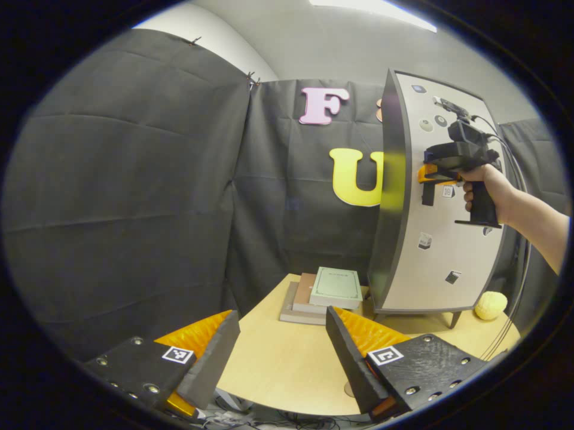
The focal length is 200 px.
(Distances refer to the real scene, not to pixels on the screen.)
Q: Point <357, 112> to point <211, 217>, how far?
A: 99.7 centimeters
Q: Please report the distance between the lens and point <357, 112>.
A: 86.1 centimeters
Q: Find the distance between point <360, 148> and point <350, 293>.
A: 76.6 centimeters
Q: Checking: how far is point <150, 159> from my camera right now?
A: 54.5 centimeters
